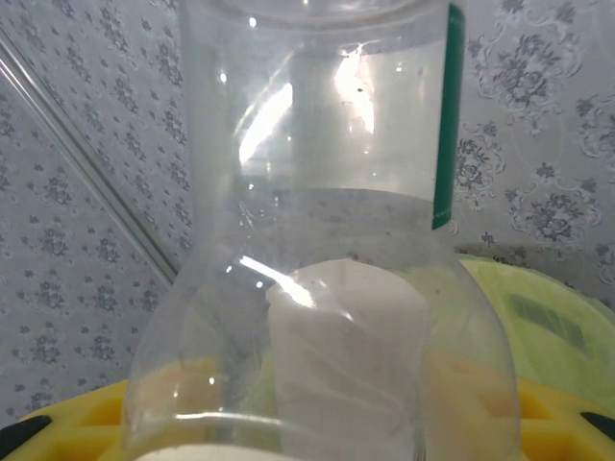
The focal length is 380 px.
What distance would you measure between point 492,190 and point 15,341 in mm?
691

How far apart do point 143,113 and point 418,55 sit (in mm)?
433

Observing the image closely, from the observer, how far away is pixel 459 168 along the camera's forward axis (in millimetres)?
337

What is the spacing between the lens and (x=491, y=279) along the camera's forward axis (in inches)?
11.95

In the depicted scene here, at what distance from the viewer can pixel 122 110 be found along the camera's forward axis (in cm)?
53.9

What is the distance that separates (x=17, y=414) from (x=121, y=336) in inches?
6.99

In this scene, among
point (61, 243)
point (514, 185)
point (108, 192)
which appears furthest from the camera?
point (108, 192)

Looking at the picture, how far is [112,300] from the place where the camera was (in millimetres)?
683

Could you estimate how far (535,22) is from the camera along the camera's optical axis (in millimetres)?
248

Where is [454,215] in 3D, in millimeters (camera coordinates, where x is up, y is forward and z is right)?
(15, 371, 144)

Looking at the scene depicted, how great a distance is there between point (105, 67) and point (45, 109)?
0.192 meters

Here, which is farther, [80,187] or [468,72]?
[80,187]

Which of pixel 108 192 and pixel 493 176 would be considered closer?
pixel 493 176

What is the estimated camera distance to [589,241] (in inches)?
12.55

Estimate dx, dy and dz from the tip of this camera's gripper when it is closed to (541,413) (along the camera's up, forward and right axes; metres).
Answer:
(0.005, -0.031, 0.038)

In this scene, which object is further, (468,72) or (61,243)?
(61,243)

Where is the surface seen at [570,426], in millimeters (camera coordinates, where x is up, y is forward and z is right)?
(-30, 58, 41)

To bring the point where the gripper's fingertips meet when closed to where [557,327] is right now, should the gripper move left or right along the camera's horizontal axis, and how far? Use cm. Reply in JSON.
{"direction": "right", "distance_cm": 18.0}

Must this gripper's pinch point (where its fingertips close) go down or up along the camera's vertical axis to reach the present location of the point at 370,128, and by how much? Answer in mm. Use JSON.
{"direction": "up", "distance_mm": 94}

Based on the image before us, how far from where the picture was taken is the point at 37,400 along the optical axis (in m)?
0.587

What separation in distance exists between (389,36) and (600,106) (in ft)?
0.561

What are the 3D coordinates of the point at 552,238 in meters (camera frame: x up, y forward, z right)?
(-0.007, 0.334, 0.218)

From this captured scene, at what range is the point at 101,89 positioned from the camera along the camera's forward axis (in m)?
0.534

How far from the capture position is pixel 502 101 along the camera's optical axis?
0.287 meters

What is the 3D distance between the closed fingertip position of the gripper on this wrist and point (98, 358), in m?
0.703

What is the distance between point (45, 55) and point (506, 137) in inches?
24.86

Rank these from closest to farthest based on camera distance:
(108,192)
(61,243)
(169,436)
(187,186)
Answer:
(169,436), (187,186), (61,243), (108,192)
